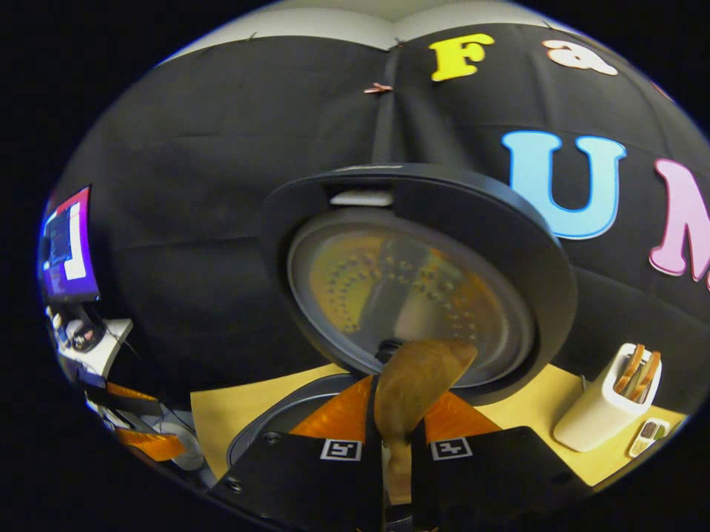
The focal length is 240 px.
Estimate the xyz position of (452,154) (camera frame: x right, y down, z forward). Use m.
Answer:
(0.300, -0.418, 0.634)

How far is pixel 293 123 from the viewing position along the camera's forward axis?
687 millimetres

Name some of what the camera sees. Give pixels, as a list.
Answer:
- lit screen (66, 247)
- lid (421, 288)
- holder (605, 406)
- spoon (415, 381)
- small tray (646, 437)

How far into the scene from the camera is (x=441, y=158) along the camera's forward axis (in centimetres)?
66.2

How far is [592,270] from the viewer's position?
0.360 metres

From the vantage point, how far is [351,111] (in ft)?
2.476

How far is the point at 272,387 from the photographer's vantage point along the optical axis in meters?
0.447

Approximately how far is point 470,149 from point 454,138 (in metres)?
0.079

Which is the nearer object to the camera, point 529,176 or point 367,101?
point 529,176

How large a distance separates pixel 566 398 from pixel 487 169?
0.730m

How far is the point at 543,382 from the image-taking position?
0.336 metres

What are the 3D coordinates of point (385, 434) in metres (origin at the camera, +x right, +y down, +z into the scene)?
(0.009, 0.081, 0.075)

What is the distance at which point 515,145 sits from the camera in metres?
0.463

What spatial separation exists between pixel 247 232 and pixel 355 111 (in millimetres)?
672

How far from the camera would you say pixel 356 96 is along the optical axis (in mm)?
737

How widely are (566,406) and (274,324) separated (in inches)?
37.92

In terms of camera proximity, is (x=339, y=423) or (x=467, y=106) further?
(x=467, y=106)

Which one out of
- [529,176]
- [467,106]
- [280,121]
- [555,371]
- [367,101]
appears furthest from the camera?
[367,101]
